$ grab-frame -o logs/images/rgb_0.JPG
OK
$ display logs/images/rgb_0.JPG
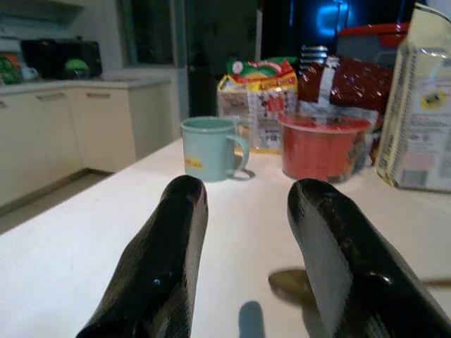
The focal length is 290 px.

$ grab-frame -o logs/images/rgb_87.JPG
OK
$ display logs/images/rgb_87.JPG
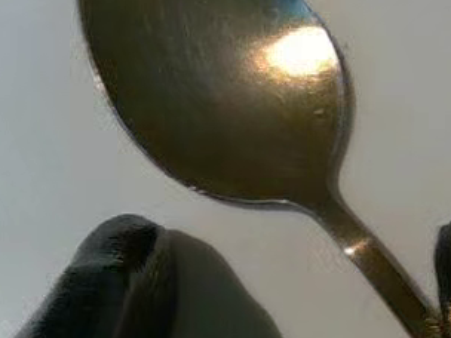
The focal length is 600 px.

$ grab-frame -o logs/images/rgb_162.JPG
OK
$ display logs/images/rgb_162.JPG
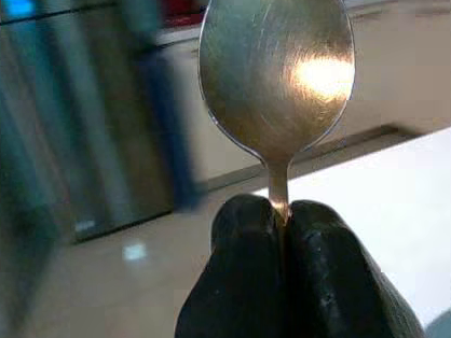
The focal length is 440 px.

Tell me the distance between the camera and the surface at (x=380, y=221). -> 32.5 cm
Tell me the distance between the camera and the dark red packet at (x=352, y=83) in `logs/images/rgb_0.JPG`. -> 44.3 cm
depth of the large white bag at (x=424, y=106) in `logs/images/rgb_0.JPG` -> 34.7 cm
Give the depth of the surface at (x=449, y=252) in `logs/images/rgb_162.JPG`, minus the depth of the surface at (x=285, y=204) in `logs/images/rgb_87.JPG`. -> 17.3 cm
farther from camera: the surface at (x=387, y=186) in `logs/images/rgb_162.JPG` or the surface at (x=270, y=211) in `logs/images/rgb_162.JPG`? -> the surface at (x=387, y=186) in `logs/images/rgb_162.JPG`
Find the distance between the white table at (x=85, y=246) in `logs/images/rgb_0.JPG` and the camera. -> 28.3 cm
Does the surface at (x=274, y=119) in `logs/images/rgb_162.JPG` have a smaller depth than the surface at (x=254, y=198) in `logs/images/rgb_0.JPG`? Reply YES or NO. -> YES
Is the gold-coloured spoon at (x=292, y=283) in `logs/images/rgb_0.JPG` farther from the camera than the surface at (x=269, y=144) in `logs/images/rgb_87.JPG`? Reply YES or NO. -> YES
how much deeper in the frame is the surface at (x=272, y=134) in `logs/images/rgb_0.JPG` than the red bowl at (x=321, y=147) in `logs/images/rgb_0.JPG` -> 13.0 cm
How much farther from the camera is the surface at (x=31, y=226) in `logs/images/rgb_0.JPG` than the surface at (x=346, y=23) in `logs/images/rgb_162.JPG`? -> 20.3 cm
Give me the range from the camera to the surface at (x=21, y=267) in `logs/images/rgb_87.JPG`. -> 10.2 cm
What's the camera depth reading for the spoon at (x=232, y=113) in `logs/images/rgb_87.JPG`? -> 11.2 cm
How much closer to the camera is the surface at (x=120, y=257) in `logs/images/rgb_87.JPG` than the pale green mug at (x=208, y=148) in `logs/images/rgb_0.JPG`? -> 30.2 cm
